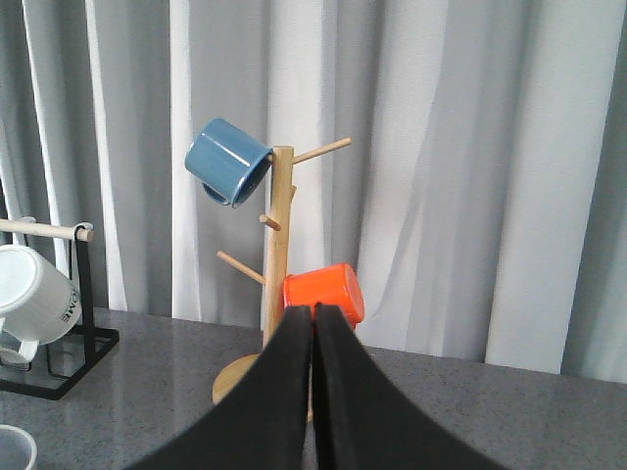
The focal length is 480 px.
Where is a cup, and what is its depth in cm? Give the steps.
Pixel: (225, 157)
Edges: (193, 142), (258, 184)
Size in the image = sqrt((258 - 193)**2 + (184 - 142)**2) = 77 px
Physical size ~ 7.9 cm
Depth = focal length * physical size / size in the image = 480 * 7.9 / 77 = 49.2 cm
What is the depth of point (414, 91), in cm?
56.3
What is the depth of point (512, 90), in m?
0.574
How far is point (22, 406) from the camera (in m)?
0.523
